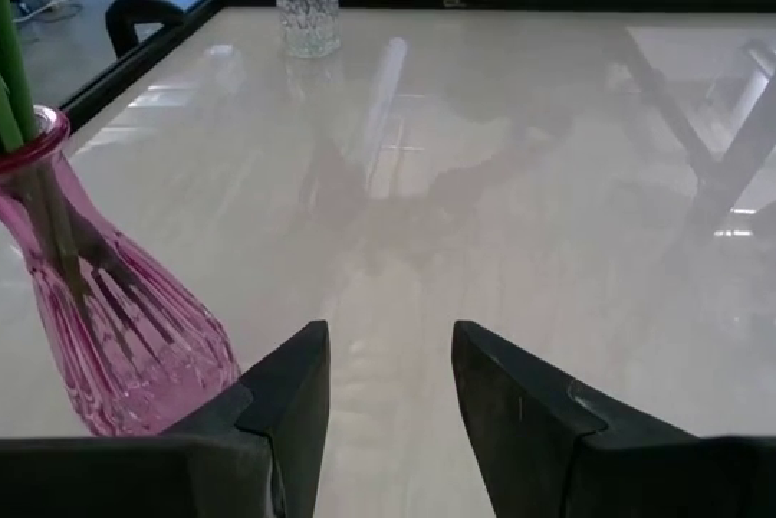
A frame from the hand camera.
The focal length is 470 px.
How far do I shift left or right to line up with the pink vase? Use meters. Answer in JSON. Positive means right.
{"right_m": -0.087}
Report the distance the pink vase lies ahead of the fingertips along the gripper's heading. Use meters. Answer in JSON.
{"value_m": 0.052}
